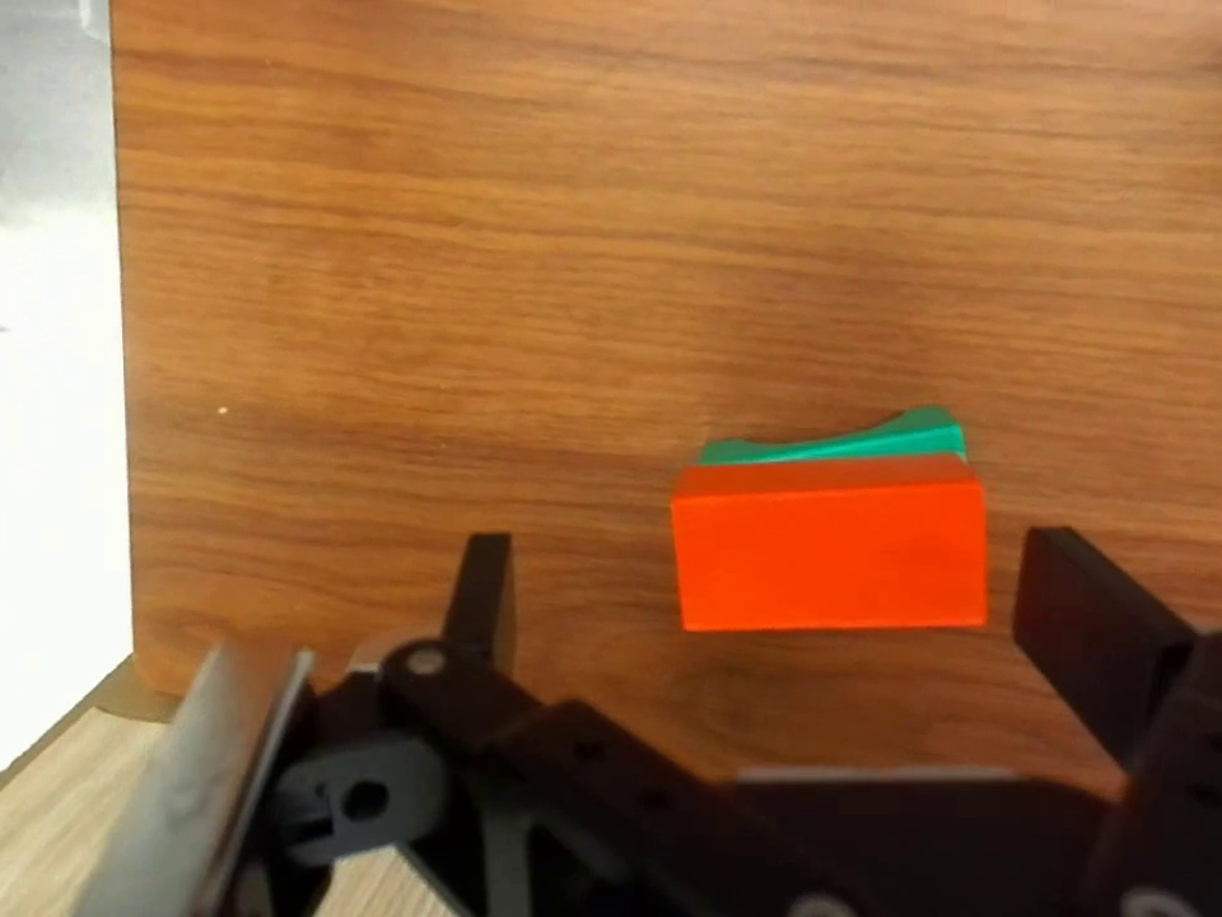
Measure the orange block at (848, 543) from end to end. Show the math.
True size ≈ 6.2 cm
Opposite edges: (676, 549), (984, 539)
Size in the image = √((984 − 676)² + (549 − 539)²) = 308 px
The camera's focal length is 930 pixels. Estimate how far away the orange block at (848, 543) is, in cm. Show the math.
Depth = focal length × true size ÷ size in the image = 930 × 6.2 ÷ 308 = 18.7 cm
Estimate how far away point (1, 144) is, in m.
1.147
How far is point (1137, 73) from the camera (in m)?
0.218
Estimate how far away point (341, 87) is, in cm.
25.7
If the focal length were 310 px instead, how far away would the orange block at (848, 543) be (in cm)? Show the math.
Depth = focal length × true size ÷ size in the image = 310 × 6.2 ÷ 308 = 6.2 cm
